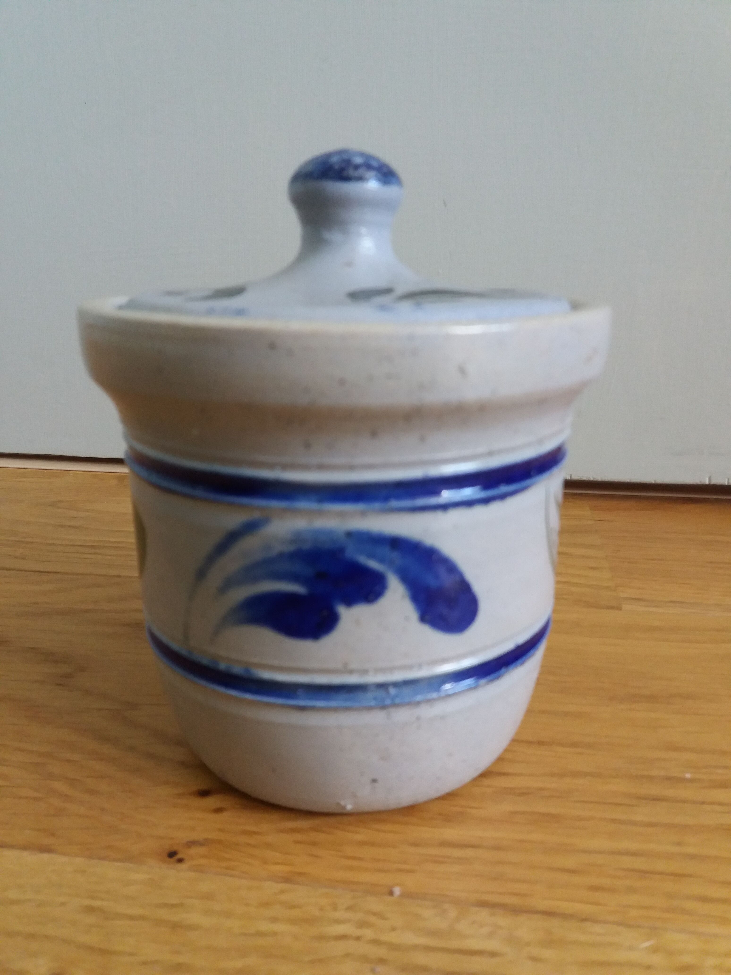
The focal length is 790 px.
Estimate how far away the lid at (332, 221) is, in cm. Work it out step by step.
Edges: (123, 306), (569, 306)
Real size ≈ 9.7 cm
Apparent size = 569 − 123 = 446 px
Distance = focal length × real size / apparent size = 790 × 9.7 / 446 = 17.2 cm
